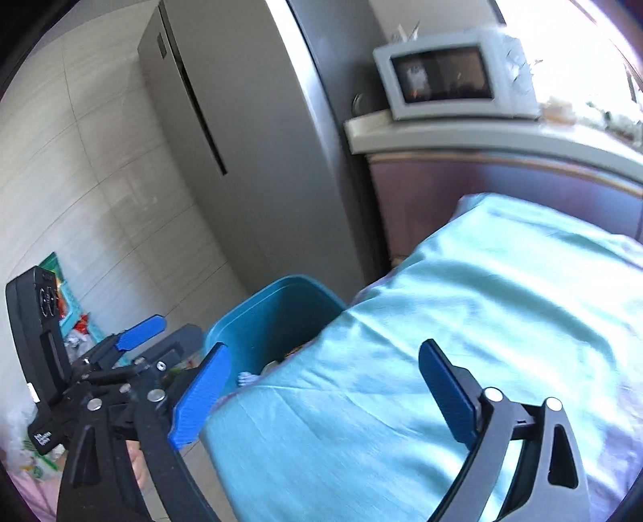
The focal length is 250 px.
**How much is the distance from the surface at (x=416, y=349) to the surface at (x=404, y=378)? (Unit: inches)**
1.0

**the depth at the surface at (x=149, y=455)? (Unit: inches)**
1.6

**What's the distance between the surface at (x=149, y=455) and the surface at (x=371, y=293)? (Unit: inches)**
8.5

